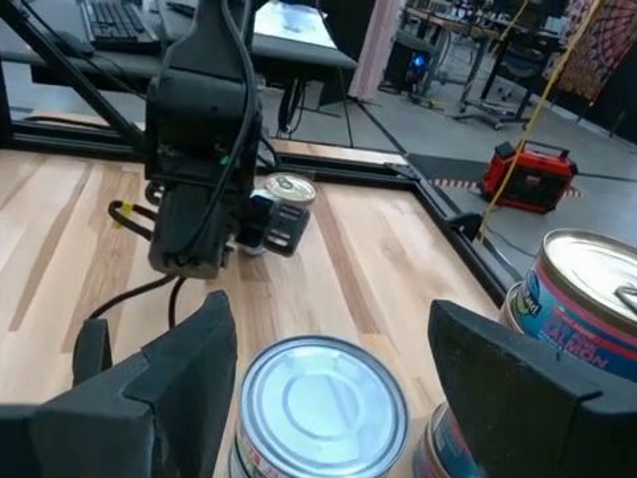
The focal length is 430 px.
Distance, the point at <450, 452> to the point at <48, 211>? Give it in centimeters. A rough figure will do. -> Close to 54 cm.
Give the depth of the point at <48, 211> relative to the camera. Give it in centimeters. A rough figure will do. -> Approximately 55 cm.
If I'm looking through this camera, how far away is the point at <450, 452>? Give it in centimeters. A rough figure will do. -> 29 cm, roughly.
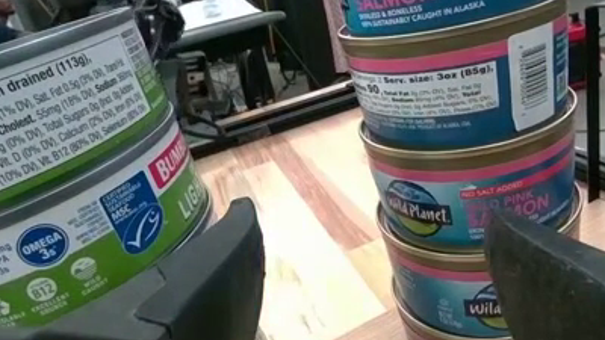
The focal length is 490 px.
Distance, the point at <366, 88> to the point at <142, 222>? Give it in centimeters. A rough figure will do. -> Close to 9 cm.
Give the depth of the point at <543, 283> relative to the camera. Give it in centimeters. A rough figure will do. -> Approximately 8 cm.
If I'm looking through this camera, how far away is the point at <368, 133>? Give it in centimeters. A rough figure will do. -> 19 cm, roughly.
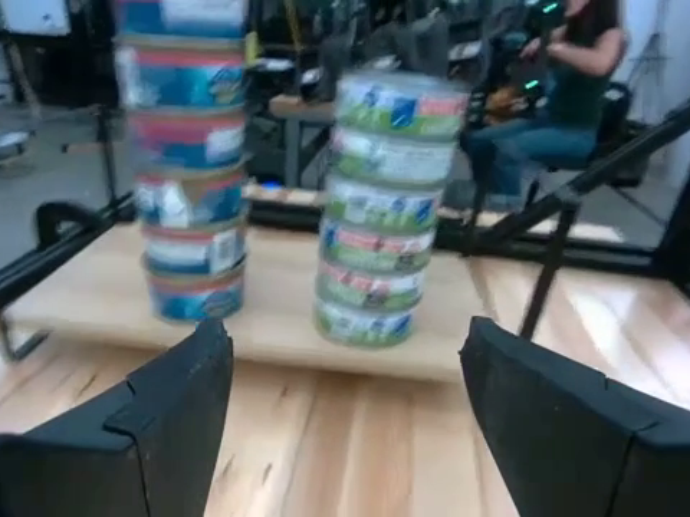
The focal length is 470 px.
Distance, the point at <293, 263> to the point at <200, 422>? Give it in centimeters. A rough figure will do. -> Close to 40 cm.
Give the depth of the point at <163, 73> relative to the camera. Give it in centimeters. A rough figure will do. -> Approximately 28 cm.
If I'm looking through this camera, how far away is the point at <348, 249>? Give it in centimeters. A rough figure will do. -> 32 cm, roughly.
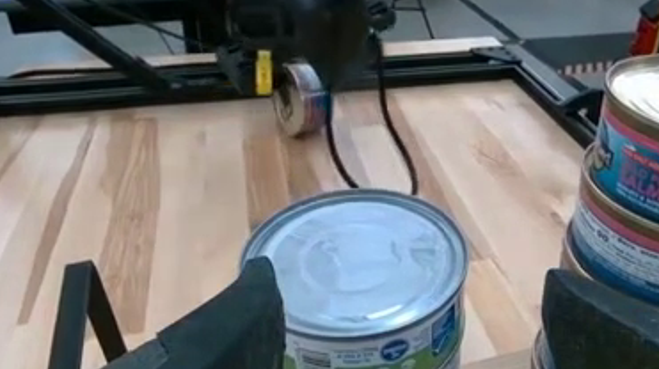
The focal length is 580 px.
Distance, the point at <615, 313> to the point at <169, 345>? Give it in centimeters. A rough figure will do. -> Close to 6 cm.
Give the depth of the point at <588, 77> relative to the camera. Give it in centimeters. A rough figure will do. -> Approximately 293 cm.
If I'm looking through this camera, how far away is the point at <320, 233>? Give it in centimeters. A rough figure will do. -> 23 cm, roughly.
